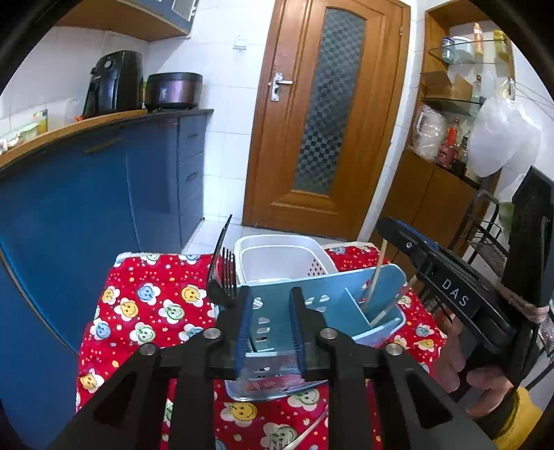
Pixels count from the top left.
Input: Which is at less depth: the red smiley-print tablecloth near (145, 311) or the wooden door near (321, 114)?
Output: The red smiley-print tablecloth.
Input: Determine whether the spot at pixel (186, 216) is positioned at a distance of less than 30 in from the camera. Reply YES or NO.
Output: NO.
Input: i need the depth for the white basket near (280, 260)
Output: Roughly 13.3 in.
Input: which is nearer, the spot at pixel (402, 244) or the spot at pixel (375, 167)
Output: The spot at pixel (402, 244).
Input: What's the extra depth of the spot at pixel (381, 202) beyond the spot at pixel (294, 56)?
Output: Roughly 18.5 in.
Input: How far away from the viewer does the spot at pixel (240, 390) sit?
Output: Roughly 6.4 in.
